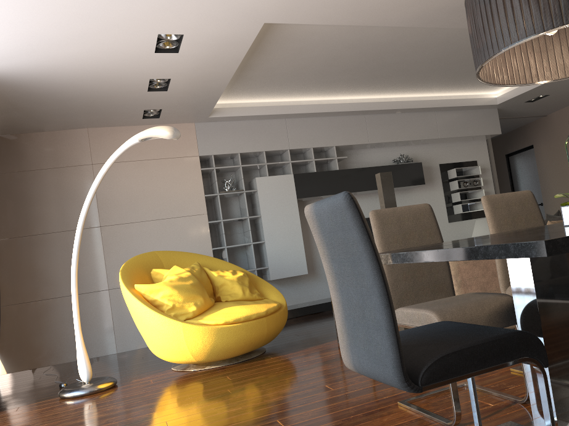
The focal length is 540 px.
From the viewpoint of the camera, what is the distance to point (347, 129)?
723cm

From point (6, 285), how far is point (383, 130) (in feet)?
15.9

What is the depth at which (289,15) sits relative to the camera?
3937 millimetres

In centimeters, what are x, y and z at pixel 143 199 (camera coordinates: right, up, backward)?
(-158, 15, -640)

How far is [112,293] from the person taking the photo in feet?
20.3

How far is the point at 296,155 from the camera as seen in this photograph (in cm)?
737

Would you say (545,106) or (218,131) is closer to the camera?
(218,131)

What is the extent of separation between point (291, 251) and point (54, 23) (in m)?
3.88

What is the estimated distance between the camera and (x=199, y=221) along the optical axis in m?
6.54

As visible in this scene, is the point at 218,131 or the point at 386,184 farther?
the point at 218,131

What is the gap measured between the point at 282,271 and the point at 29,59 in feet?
11.9

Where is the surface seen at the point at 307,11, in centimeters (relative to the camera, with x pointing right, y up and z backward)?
(17, 145, -391)

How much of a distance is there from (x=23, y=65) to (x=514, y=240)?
4.06m

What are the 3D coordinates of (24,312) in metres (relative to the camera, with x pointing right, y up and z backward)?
(-2.70, -1.04, -6.07)

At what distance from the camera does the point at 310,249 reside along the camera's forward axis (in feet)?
23.9

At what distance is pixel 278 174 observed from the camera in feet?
23.8

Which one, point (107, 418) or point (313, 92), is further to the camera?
point (313, 92)

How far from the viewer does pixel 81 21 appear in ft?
12.2

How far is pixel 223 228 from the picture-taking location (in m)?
6.61

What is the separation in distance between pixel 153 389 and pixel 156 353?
39 cm

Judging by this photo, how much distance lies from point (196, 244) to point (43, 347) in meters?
1.89

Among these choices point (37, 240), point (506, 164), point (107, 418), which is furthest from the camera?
point (506, 164)

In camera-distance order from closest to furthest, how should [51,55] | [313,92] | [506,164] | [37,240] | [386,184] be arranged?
[386,184], [51,55], [37,240], [313,92], [506,164]
